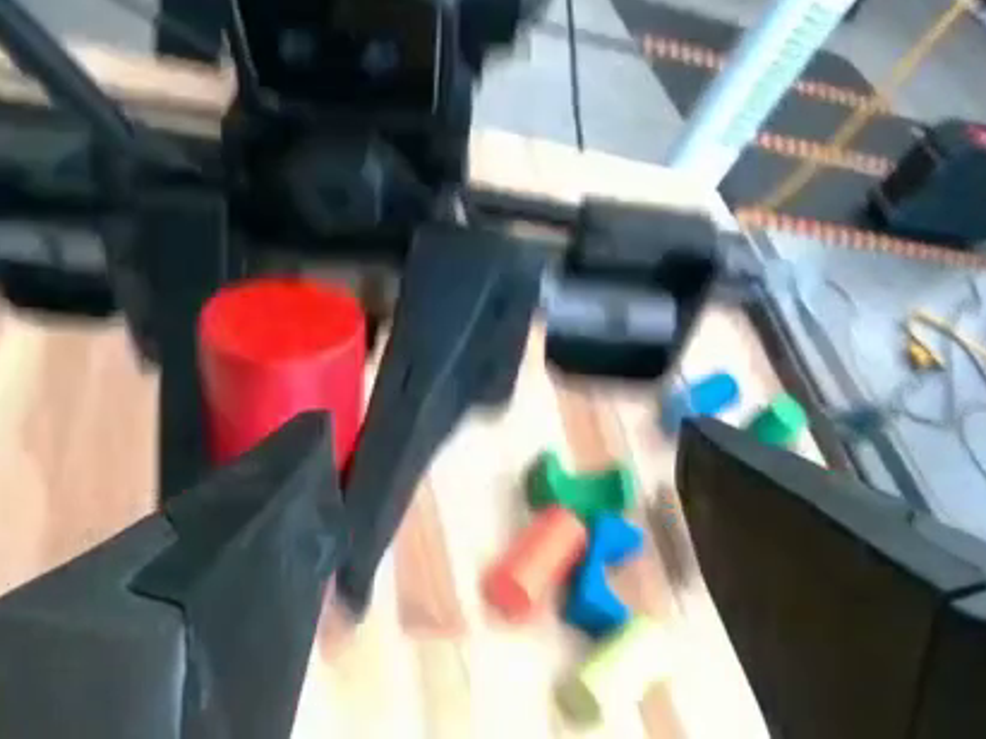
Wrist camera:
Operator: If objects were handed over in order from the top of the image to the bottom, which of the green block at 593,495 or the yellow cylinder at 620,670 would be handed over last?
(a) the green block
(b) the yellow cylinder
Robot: b
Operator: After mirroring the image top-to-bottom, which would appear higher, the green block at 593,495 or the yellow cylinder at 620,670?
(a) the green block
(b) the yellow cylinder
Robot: b
